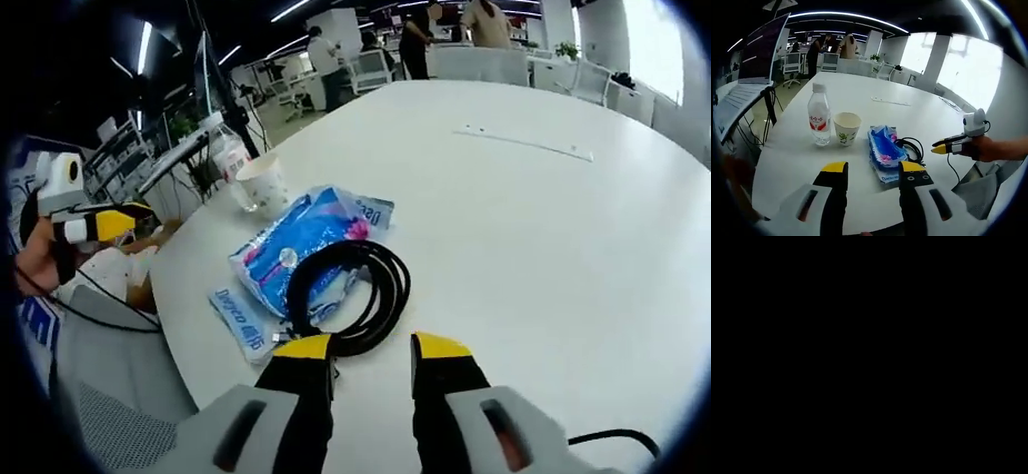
1. Guess how far the spot at pixel column 913, row 83 is from the lens. I need it in metres. Number only.
3.14
2. Measured from the camera, is the blue packet near column 884, row 148 farther than the spot at pixel column 804, row 90?
nope
3. please estimate depth for the spot at pixel column 800, row 44
I need it in metres. Number only.
2.13
4. Report the depth value at the spot at pixel column 794, row 133. I need it in metres. Number only.
0.26
5. Camera distance of the spot at pixel column 845, row 45 in metres? Number only.
2.05
